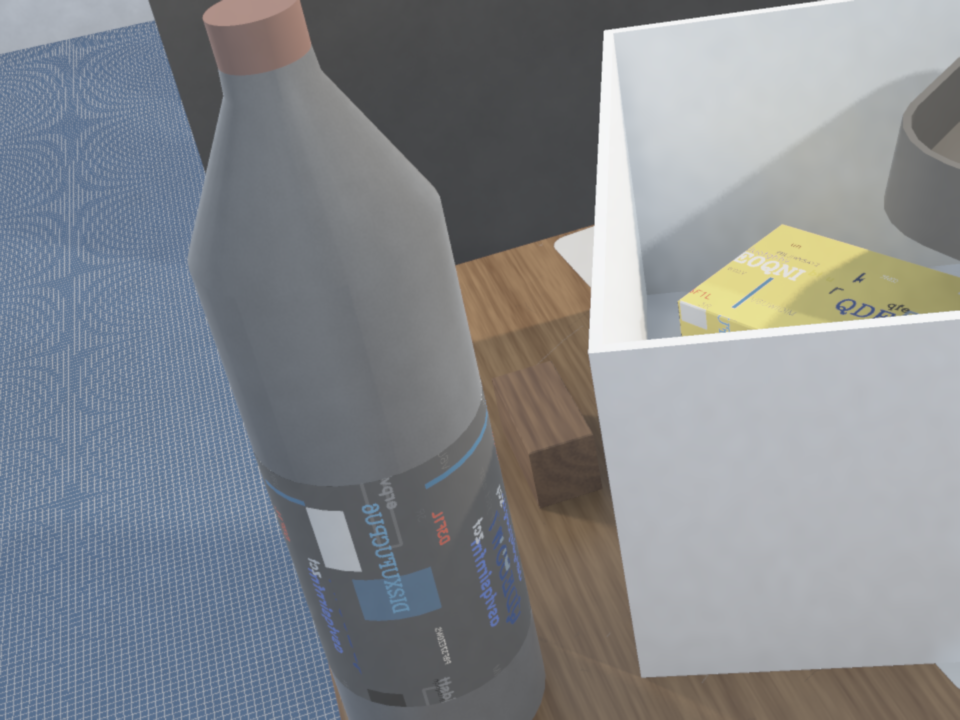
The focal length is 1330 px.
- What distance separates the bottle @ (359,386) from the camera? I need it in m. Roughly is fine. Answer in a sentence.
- The depth is 0.44 m.
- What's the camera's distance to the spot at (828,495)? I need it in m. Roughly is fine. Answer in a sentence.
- It's 0.50 m away.
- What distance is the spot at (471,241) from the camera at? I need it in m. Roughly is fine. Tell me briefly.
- Somewhere near 1.19 m.
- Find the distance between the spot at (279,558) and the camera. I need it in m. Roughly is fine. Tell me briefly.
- About 1.82 m.
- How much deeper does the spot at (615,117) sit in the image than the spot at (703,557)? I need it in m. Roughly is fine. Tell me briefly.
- Roughly 0.14 m farther from the camera.
